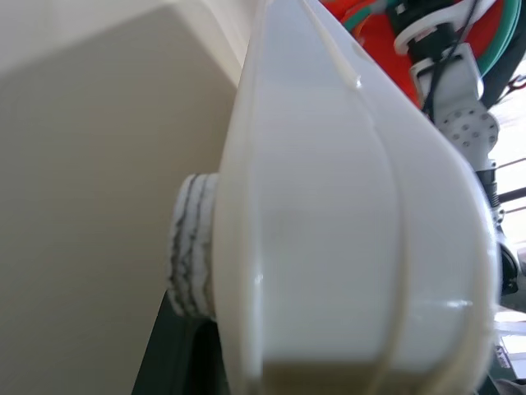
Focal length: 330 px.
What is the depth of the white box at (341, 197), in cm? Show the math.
Physical size: about 5.7 cm
Opposite edges: (215, 197), (485, 197)
Size in the image = 485 - 215 = 270 px
Distance from the camera = focal length * physical size / size in the image = 330 * 5.7 / 270 = 7.0 cm
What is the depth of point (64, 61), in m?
0.101
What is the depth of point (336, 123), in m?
0.073
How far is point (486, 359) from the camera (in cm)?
6.2
